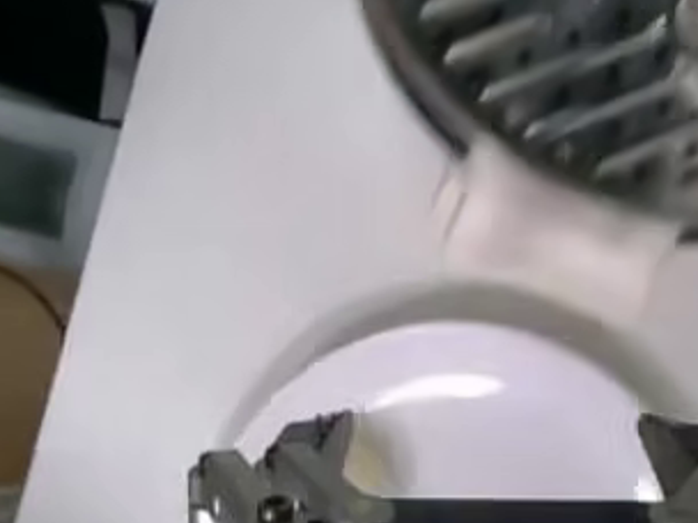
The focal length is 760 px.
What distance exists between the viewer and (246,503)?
0.505 feet

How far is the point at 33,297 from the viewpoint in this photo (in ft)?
4.512

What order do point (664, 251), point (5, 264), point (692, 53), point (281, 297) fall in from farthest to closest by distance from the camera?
point (5, 264), point (281, 297), point (692, 53), point (664, 251)

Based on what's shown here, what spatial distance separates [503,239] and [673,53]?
126mm

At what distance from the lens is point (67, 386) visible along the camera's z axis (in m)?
0.510

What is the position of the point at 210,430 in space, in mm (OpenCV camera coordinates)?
(-85, 106, 497)

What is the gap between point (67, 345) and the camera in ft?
1.681

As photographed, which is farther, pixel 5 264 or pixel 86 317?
pixel 5 264

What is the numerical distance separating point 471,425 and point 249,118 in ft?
0.795

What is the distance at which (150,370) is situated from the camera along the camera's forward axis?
50.4cm

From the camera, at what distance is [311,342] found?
49.2 cm

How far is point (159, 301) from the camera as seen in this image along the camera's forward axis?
507mm

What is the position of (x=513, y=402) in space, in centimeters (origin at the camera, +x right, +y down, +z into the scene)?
(10.0, 8.6, 45.4)

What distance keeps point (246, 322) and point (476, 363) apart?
14.9 centimetres

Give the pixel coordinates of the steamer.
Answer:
[641, 35]

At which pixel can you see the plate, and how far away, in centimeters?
[478, 388], 45.7 centimeters

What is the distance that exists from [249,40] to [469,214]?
0.923 ft

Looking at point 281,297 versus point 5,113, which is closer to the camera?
point 281,297

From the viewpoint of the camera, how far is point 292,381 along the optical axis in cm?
46.3
